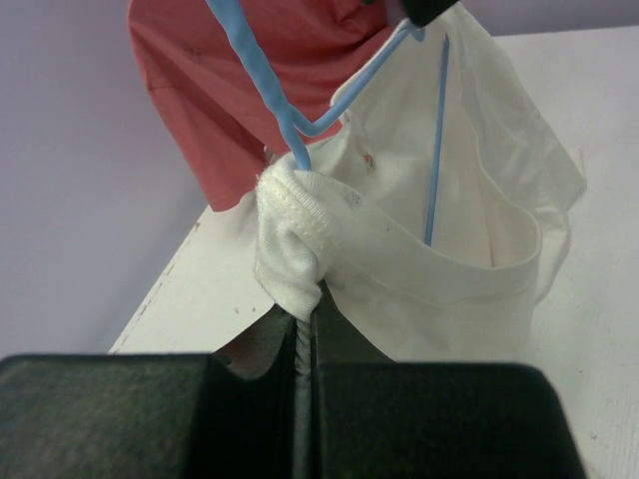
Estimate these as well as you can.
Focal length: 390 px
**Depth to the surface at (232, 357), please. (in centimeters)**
7.8 cm

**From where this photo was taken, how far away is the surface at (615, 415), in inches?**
12.2 in

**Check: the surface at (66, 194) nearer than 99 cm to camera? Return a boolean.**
true

